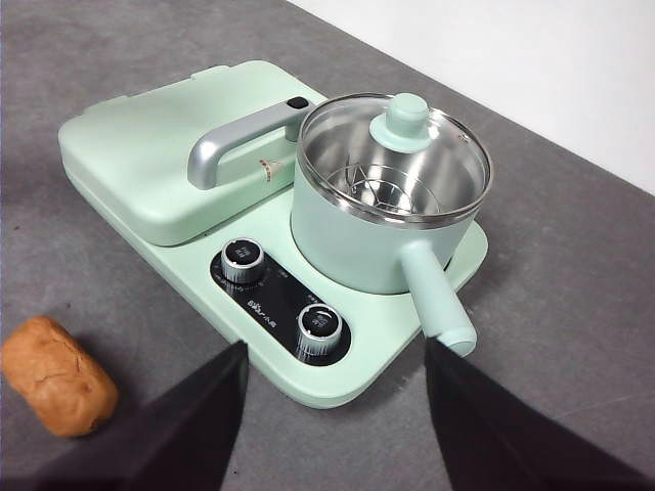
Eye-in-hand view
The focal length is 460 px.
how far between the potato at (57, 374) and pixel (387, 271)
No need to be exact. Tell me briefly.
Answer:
About 9 in.
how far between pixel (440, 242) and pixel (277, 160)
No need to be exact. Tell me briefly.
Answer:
About 7 in.
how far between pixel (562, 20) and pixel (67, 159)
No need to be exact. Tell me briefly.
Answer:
About 24 in.
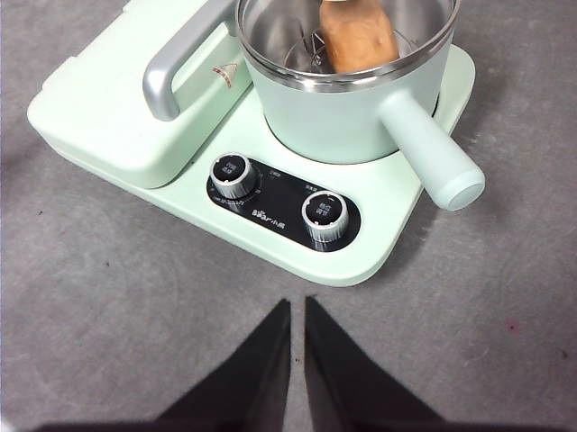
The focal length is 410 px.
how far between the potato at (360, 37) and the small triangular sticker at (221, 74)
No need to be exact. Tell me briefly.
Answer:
About 5 in.
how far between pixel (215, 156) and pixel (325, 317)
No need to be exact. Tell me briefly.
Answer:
About 10 in.
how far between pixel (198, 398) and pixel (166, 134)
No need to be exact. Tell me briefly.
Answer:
About 11 in.
